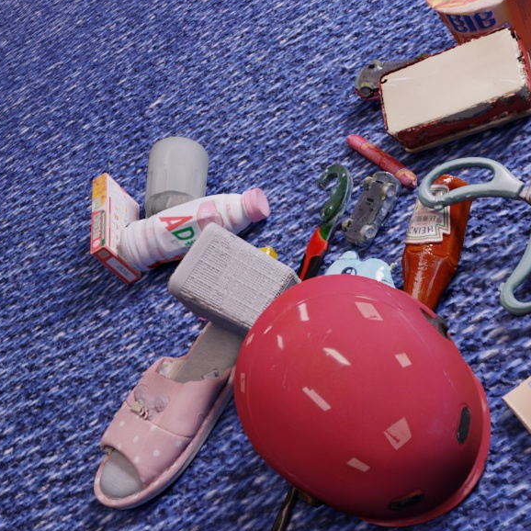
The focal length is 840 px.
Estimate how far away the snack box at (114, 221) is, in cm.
116.7
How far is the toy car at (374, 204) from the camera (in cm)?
96.0
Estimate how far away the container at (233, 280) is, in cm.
90.1
